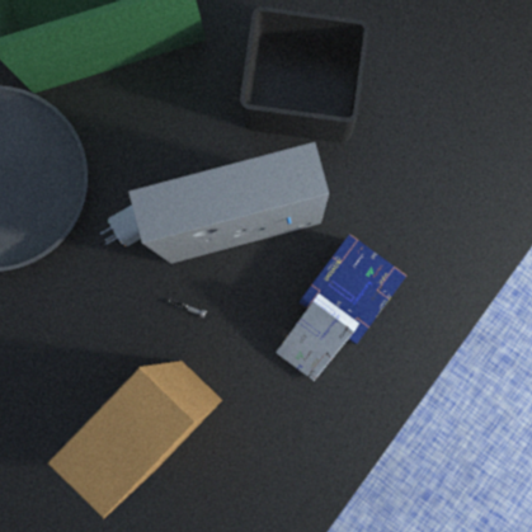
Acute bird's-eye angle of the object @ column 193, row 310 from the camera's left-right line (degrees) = 20 deg
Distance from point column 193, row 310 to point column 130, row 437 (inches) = 10 inches
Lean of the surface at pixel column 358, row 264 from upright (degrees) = 90 deg
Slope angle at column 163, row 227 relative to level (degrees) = 0 deg
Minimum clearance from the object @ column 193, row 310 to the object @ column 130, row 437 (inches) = 2 inches
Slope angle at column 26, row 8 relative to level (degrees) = 0 deg
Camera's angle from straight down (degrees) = 6 deg
